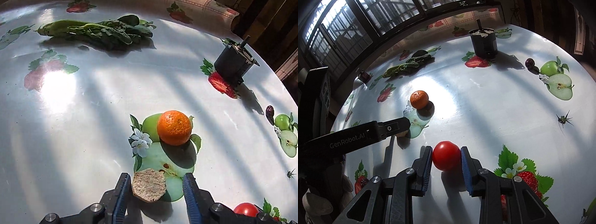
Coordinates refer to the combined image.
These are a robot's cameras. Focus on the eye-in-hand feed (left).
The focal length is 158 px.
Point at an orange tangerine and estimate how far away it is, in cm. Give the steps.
Location: (174, 127)
Endpoints: (157, 122), (191, 134)
Size in the image = sqrt((191 - 157)^2 + (134 - 122)^2) = 36 px
True size: about 3.3 cm
Distance from the camera = focal length * true size / size in the image = 158 * 3.3 / 36 = 14.5 cm
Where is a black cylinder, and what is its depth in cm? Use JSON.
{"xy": [233, 66], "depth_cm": 22.6}
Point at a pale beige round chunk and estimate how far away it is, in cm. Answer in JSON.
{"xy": [149, 188], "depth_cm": 11.4}
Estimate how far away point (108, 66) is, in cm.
18.0
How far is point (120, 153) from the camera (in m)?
0.137
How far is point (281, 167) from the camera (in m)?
0.199
